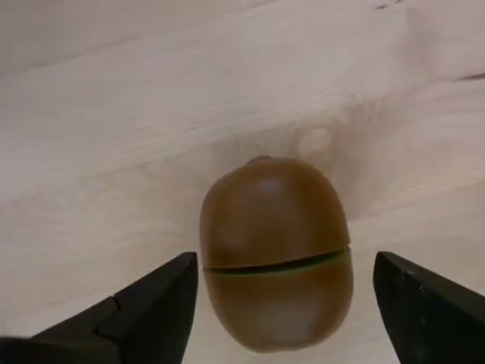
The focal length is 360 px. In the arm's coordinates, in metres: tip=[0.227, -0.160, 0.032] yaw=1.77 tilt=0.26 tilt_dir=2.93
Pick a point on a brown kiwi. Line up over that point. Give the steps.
Brown kiwi: at (275, 221)
Where the gripper would land: (279, 264)
Error right in the image ≈ -0.002 m
Error up in the image ≈ 0.014 m
Image right, in the arm's axes = (cos(yaw), sin(yaw)) = (cos(1.77), sin(1.77)) = (-0.198, 0.980)
Image up, in the arm's axes = (-sin(yaw), cos(yaw)) = (-0.980, -0.198)
Move = error right × image right + error up × image up = -0.002 × (-0.198, 0.980) + 0.014 × (-0.980, -0.198) = (-0.013, -0.005) m
New position = tip + move = (0.227, -0.160) + (-0.013, -0.005) = (0.214, -0.165) m
Length of the move = √((-0.013)² + (-0.005)²) = 0.014 m
Already lined up (within 0.02 m)? 0.014 < 0.02, so yes
